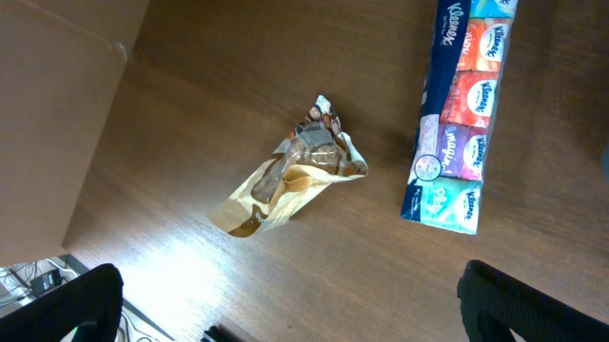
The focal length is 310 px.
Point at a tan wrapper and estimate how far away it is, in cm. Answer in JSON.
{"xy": [318, 161], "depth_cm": 36.2}
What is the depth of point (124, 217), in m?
0.53
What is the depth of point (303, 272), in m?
0.41
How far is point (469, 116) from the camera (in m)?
0.30
